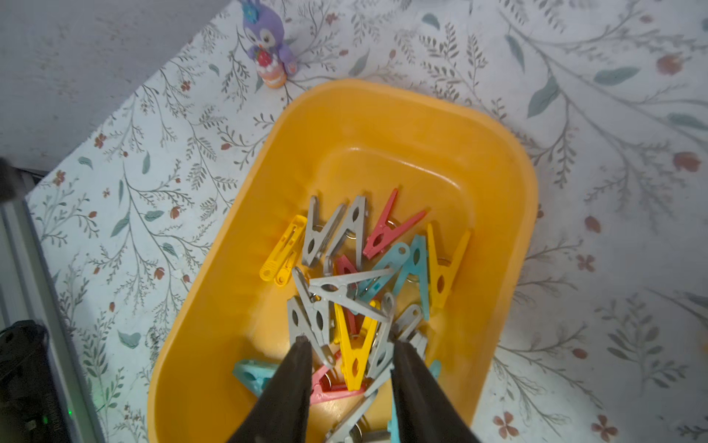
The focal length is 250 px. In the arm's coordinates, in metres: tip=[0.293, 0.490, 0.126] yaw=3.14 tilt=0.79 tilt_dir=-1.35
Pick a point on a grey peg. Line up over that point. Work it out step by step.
Grey peg: at (315, 237)
Where the gripper would land: (376, 334)
Offset right in the picture ≈ -0.047 m
Offset up in the picture ≈ 0.065 m
Picture right, in the arm's axes = (cos(yaw), sin(yaw)) = (cos(3.14), sin(3.14)) = (-1.000, 0.002)
Picture up, in the arm's axes = (-sin(yaw), cos(yaw)) = (-0.002, -1.000)
Move = offset right * picture right + offset up * picture up = -0.047 * (-1.000, 0.002) + 0.065 * (-0.002, -1.000) = (0.047, -0.065) m
Target = tip + move = (0.293, 0.490) + (0.047, -0.065) = (0.340, 0.425) m
Length of the move = sqrt(0.047^2 + (-0.065)^2) = 0.080 m
Lined up already (within 0.02 m)? 0.080 >= 0.02, so no
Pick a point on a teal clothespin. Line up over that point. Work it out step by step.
Teal clothespin: at (416, 265)
Where the gripper would land: (376, 334)
Offset right in the picture ≈ 0.030 m
Offset up in the picture ≈ 0.044 m
Picture right, in the arm's axes = (cos(yaw), sin(yaw)) = (cos(3.14), sin(3.14)) = (-1.000, 0.002)
Picture up, in the arm's axes = (-sin(yaw), cos(yaw)) = (-0.002, -1.000)
Move = offset right * picture right + offset up * picture up = 0.030 * (-1.000, 0.002) + 0.044 * (-0.002, -1.000) = (-0.030, -0.044) m
Target = tip + move = (0.293, 0.490) + (-0.030, -0.044) = (0.263, 0.446) m
Length of the move = sqrt((-0.030)^2 + (-0.044)^2) = 0.053 m
Lined up already (within 0.02 m)? 0.053 >= 0.02, so no
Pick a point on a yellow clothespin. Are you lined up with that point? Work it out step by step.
Yellow clothespin: at (443, 272)
Where the gripper would land: (376, 334)
Offset right in the picture ≈ 0.048 m
Offset up in the picture ≈ 0.039 m
Picture right, in the arm's axes = (cos(yaw), sin(yaw)) = (cos(3.14), sin(3.14)) = (-1.000, 0.002)
Picture up, in the arm's axes = (-sin(yaw), cos(yaw)) = (-0.002, -1.000)
Move = offset right * picture right + offset up * picture up = 0.048 * (-1.000, 0.002) + 0.039 * (-0.002, -1.000) = (-0.048, -0.039) m
Target = tip + move = (0.293, 0.490) + (-0.048, -0.039) = (0.245, 0.451) m
Length of the move = sqrt((-0.048)^2 + (-0.039)^2) = 0.062 m
Lined up (within 0.02 m)? 0.062 >= 0.02, so no
